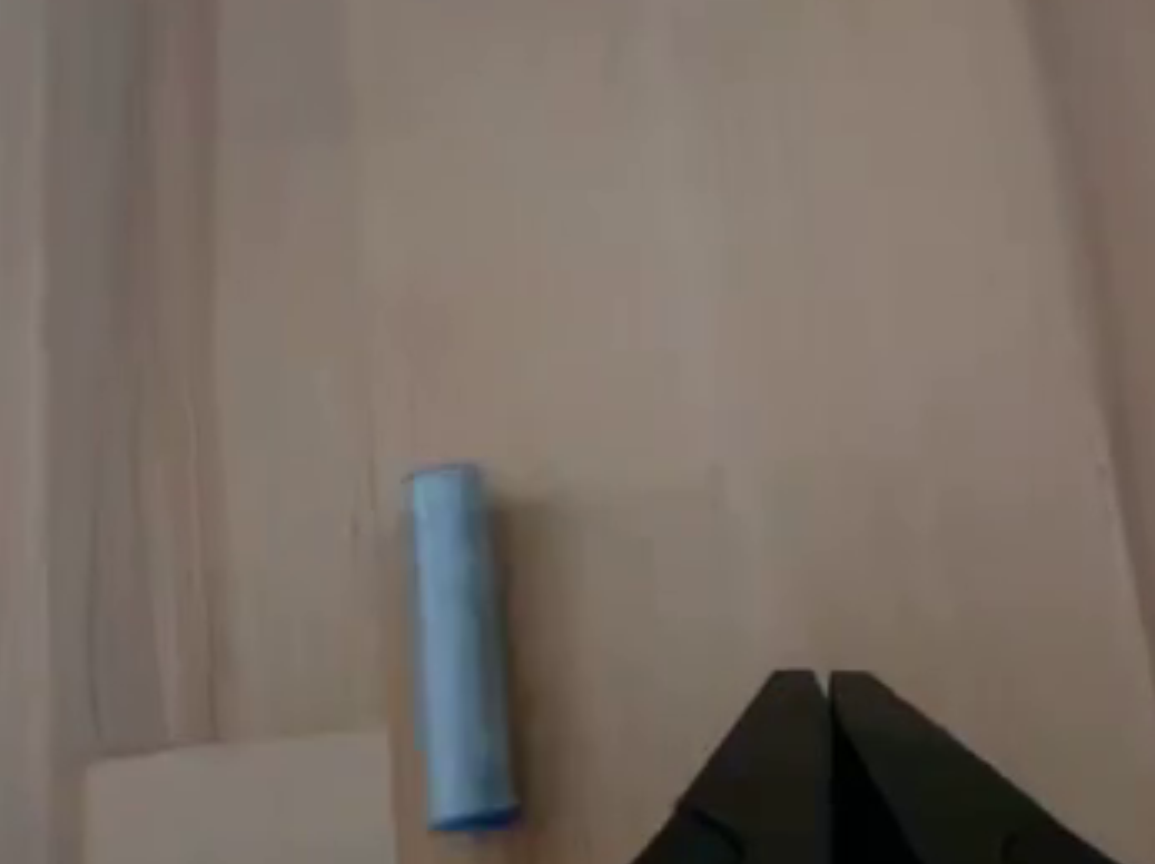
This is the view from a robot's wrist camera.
Quick check: the silvery-blue cylindrical battery @ x=475, y=805 wider than 24 mm? Answer yes or no. -> no
The silvery-blue cylindrical battery @ x=475, y=805, length end to end? No need to be exact. -> around 44 mm
